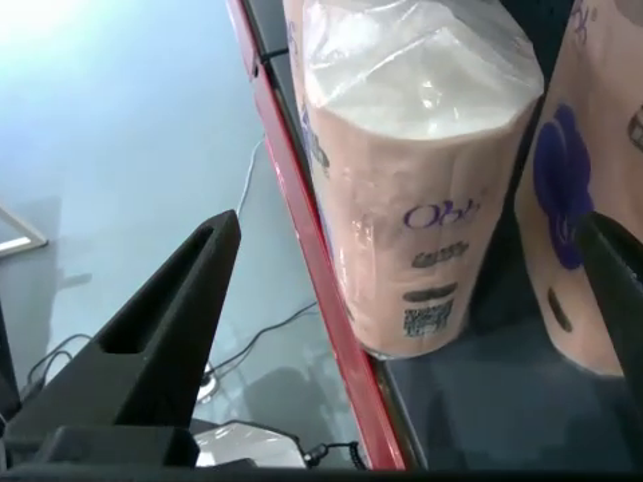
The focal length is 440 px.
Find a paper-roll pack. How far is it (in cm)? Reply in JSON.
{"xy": [423, 74], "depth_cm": 12.3}
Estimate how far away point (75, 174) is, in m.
1.595
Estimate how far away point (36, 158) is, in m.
1.650
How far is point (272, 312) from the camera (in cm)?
129.7
